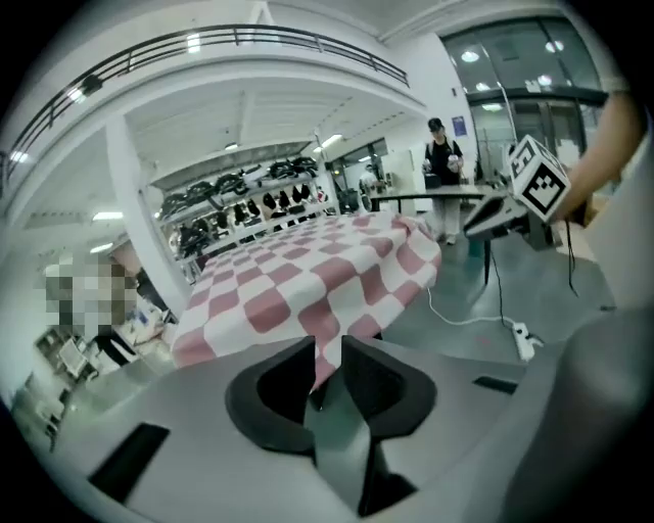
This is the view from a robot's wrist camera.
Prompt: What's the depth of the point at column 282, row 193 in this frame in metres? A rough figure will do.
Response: It's roughly 2.1 meters from the lens.

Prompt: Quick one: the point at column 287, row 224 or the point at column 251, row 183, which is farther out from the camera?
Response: Farther: the point at column 287, row 224

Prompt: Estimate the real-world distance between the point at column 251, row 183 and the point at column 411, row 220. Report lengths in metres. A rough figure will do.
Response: roughly 1.4 meters

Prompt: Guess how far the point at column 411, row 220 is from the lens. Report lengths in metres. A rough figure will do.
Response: Estimated at 0.4 meters.

